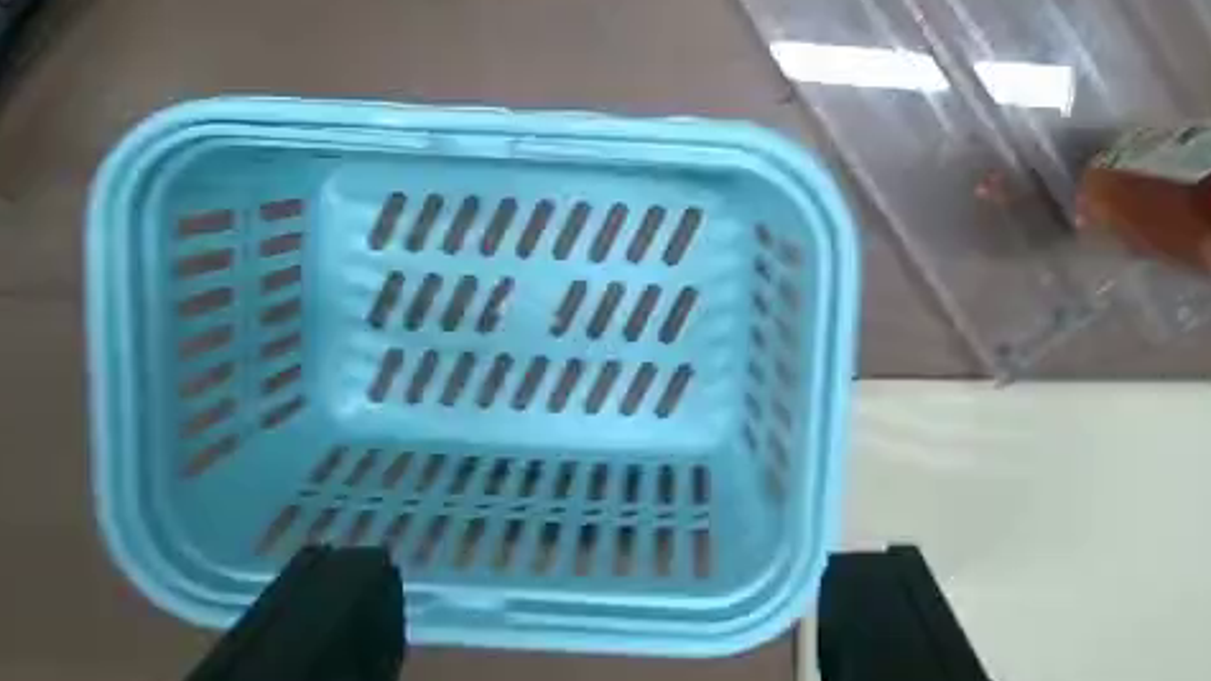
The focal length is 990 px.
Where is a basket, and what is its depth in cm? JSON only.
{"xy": [534, 353], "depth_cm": 59.4}
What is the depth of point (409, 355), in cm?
59.5
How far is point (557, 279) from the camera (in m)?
0.588
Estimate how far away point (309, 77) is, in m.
0.575
